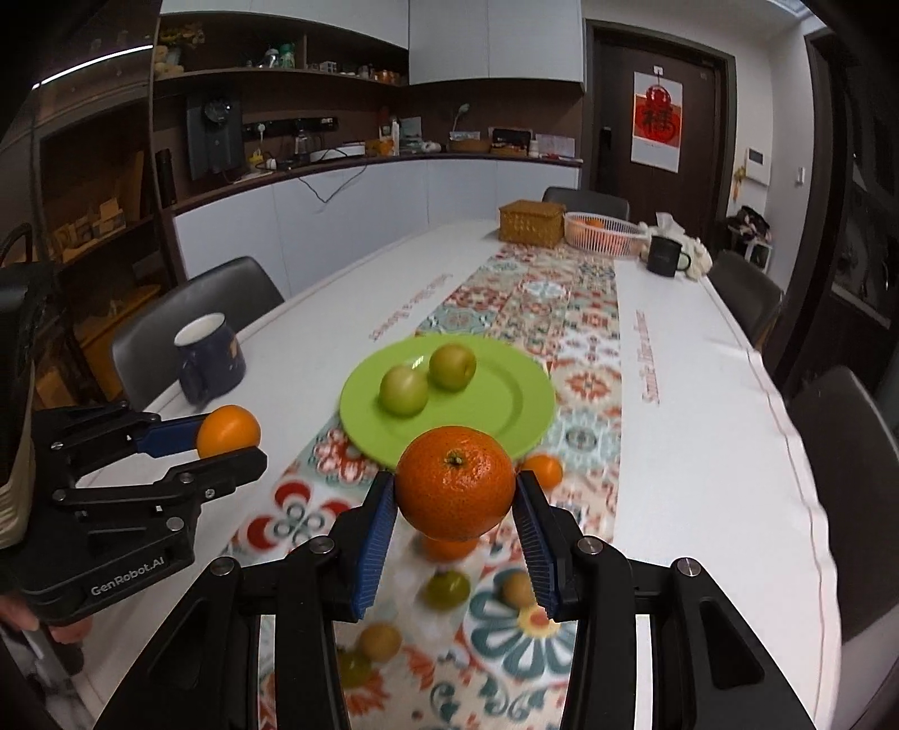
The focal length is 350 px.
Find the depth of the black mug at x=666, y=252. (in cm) 69.7 cm from the camera.
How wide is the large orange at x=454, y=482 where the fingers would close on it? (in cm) Looks like 3.8 cm.
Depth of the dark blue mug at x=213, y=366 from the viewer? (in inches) It's roughly 13.8 in from the lens.
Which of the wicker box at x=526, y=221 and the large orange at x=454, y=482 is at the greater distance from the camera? The wicker box, I'd say.
